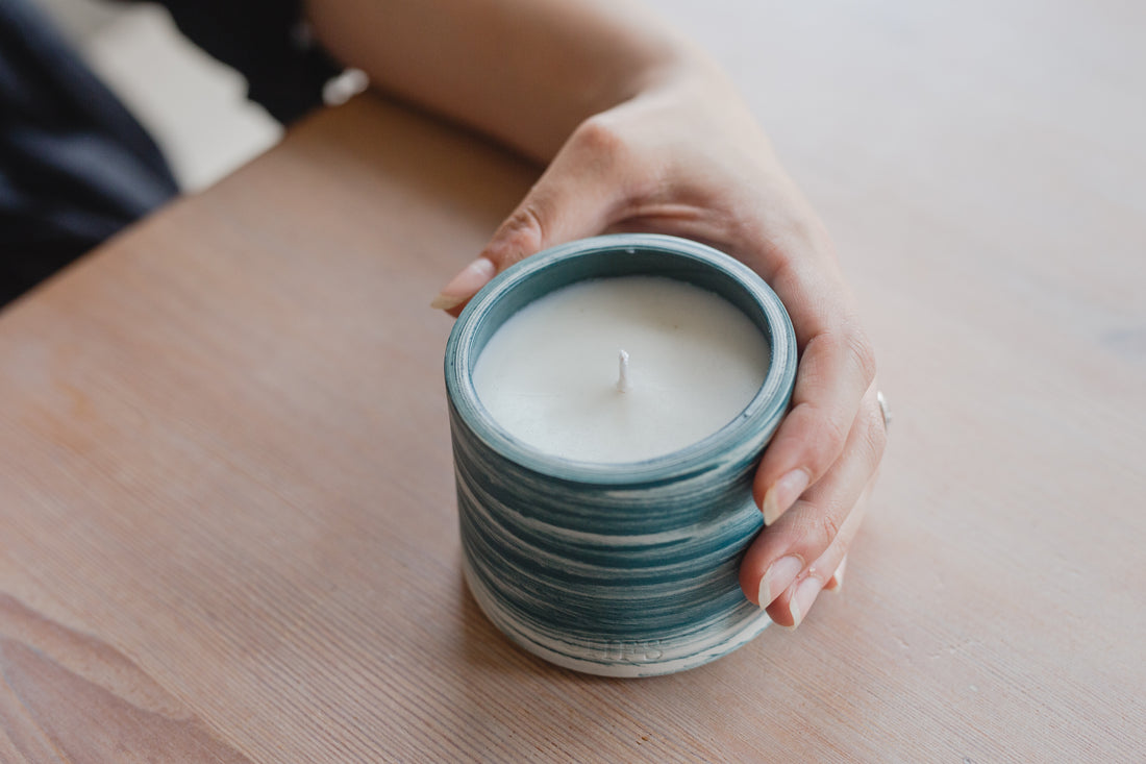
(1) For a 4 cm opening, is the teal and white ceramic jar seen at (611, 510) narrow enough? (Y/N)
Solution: N
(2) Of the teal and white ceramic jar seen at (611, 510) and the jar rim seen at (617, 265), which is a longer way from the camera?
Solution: jar rim
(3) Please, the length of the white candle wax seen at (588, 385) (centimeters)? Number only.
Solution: 7.1
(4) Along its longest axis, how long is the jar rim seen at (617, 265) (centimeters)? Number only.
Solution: 8.3
